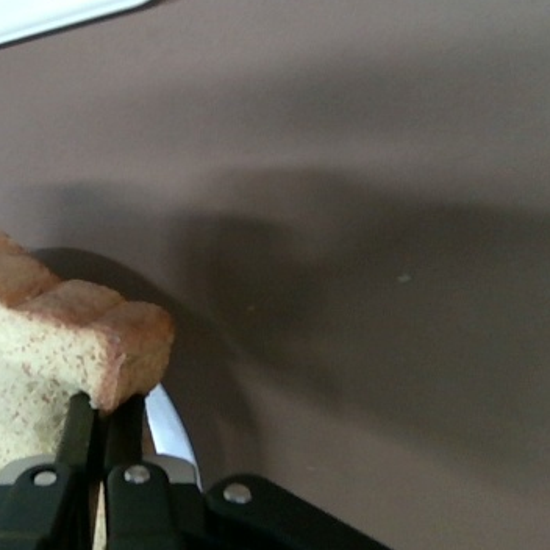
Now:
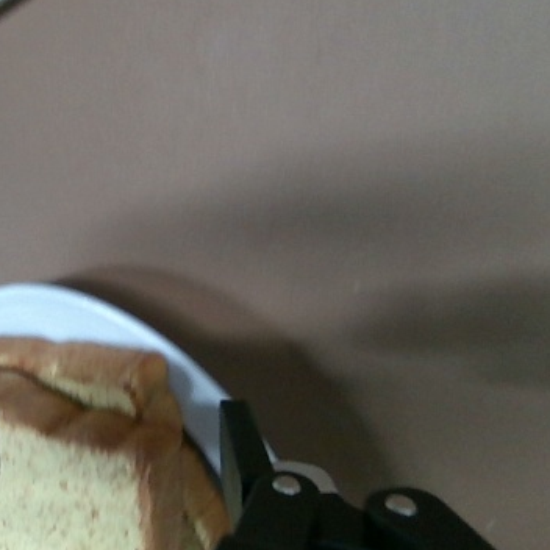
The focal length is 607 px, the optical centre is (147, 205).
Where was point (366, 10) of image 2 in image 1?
[281, 132]
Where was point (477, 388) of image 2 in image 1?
[313, 387]
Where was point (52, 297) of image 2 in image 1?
hidden
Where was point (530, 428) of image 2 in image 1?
[340, 417]
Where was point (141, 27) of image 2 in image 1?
[124, 90]
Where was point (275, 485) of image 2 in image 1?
on the gripper
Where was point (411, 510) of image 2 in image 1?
on the gripper
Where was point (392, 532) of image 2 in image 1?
on the gripper
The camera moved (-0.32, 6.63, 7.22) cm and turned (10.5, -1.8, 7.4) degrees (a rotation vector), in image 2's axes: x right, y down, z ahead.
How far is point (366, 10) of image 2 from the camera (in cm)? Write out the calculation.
In image 1: (281, 132)
Lens distortion: small
With the camera's turn undone = (281, 132) rotated by (-10.5, 1.8, -7.4) degrees = (297, 225)
Parallax in y = 225 - 10 = 215 px
Pixels from centre = 225 - 205 = 20 px
Depth = (focal length · move down - pixels from centre · move ahead) / parallax = (607 · 6.63 - 20 · 7.22) / 215 = (4024.41 - 144.4) / 215 = 3880.01 / 215 = 18.0 cm
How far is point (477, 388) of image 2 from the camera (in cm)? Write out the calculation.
In image 1: (313, 387)
Lens distortion: small
With the camera's turn undone = (313, 387) rotated by (-10.5, 1.8, -7.4) degrees = (378, 492)
Parallax in y = 492 - 388 = 104 px
Pixels from centre = 492 - 205 = 287 px
Depth = (focal length · move down - pixels from centre · move ahead) / parallax = (607 · 6.63 - 287 · 7.22) / 104 = (4024.41 - 2072.14) / 104 = 1952.27 / 104 = 18.8 cm
